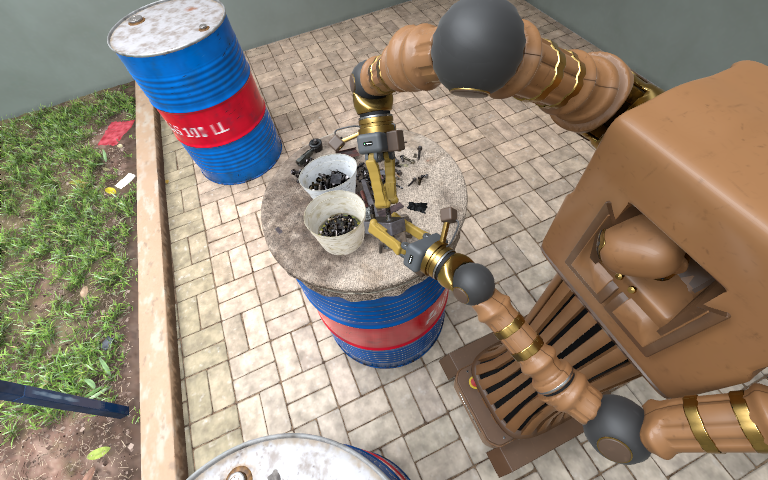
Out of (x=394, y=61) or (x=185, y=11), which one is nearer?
(x=394, y=61)

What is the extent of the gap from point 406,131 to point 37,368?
6.846ft

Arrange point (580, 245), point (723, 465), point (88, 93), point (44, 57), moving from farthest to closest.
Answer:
point (88, 93)
point (44, 57)
point (723, 465)
point (580, 245)

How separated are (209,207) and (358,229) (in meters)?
1.754

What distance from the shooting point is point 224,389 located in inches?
63.79

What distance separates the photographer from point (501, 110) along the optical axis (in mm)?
2503

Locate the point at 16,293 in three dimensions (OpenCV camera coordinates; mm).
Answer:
(-2050, 298, 1961)

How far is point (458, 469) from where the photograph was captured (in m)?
1.381

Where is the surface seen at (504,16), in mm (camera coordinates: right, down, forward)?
(109, -202, 318)

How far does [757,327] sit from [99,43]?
3.941 meters

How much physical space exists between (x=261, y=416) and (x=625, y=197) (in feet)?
5.279

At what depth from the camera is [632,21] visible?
249.2 cm

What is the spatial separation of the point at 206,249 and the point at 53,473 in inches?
45.00

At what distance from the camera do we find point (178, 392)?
5.265 ft

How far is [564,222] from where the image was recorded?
0.612 metres

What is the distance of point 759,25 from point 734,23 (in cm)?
12.2

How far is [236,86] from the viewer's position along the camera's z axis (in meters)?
1.904

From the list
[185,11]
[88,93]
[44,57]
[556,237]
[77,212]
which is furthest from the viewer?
[88,93]

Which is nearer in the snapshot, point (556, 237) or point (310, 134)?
point (556, 237)

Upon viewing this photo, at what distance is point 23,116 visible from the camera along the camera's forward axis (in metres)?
2.892

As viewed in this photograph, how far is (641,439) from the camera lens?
483 millimetres

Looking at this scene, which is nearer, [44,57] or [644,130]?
[644,130]

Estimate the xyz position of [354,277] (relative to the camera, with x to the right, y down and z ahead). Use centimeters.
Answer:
(-7.4, 9.4, 87.7)
